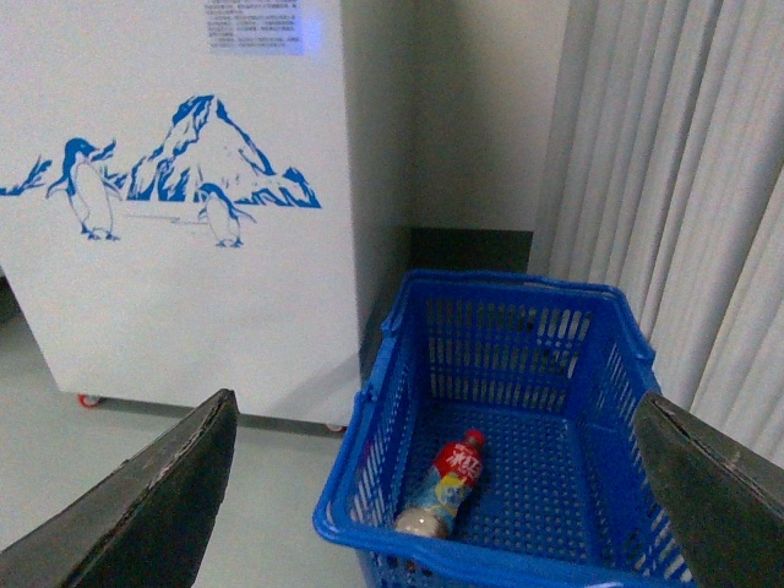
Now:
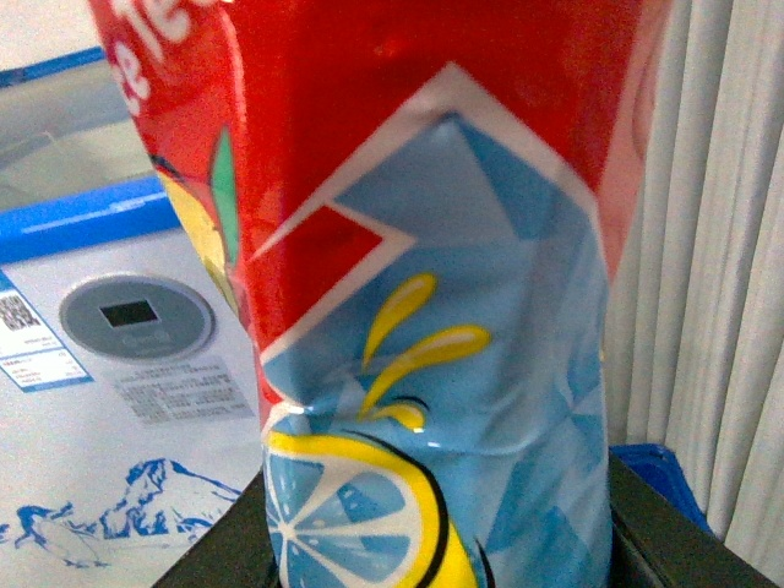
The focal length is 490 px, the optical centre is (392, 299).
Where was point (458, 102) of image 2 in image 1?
out of view
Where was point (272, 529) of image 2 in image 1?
moved
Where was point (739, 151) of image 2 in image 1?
out of view
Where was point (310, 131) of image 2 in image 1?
out of view
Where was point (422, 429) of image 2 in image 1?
out of view
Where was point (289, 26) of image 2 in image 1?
out of view
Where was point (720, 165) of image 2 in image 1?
out of view
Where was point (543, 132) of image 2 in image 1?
out of view
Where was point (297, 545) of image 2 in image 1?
moved
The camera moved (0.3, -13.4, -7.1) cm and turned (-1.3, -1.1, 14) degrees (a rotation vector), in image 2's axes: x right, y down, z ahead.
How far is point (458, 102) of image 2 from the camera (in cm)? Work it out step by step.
Same point in image 1: out of view, so can't triangulate
Depth ≈ 4.8 cm
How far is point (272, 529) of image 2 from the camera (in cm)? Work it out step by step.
Same point in image 1: it moved, so can't triangulate
Depth ≈ 6.5 cm
